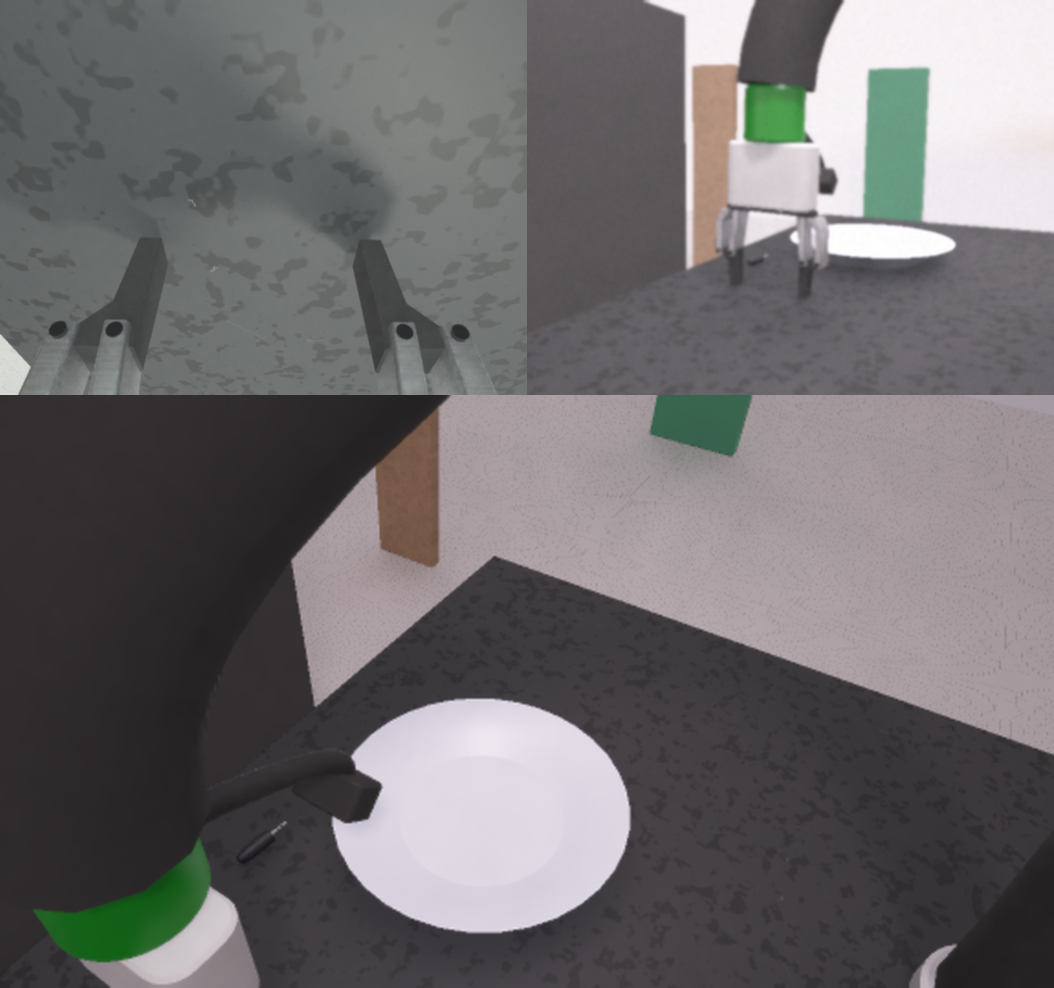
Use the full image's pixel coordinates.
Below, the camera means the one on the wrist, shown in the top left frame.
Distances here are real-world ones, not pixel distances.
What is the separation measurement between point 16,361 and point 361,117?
231.2cm

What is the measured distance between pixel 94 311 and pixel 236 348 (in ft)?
0.230

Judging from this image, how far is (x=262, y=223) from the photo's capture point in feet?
0.447

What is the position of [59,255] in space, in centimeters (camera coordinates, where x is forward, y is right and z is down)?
(15.0, -7.9, 2.3)

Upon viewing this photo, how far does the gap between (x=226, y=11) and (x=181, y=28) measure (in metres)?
0.012

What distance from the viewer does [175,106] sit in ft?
0.349

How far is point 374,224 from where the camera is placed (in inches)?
5.33

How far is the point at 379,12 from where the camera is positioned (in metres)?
0.089

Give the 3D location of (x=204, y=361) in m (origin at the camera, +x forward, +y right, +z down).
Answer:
(0.206, -0.031, 0.087)

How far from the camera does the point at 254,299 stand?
0.167m

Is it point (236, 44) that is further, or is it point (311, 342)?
point (311, 342)

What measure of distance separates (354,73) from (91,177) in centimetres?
8.6

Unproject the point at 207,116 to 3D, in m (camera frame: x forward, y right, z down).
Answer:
(0.108, -0.016, -0.023)

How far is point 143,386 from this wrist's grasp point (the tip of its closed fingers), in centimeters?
14.9

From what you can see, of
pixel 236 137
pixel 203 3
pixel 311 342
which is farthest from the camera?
pixel 311 342

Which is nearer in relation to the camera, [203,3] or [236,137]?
[203,3]

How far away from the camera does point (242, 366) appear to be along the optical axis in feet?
0.686

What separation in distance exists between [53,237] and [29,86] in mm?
62

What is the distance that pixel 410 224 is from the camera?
13.5 cm

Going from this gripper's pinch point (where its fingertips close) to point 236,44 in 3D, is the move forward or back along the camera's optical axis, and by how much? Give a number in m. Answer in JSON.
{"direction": "back", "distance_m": 0.043}

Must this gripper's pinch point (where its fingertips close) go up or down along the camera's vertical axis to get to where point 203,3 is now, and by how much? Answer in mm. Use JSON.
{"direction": "up", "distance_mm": 64}

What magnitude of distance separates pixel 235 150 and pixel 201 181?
0.055 feet

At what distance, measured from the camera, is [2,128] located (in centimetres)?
11.2

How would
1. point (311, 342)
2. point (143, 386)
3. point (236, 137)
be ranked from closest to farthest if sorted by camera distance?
point (236, 137)
point (311, 342)
point (143, 386)

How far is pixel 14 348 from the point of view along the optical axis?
0.660 feet

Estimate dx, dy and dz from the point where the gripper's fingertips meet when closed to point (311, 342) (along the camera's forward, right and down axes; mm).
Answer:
(52, 25, 51)

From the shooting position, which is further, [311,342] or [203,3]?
[311,342]
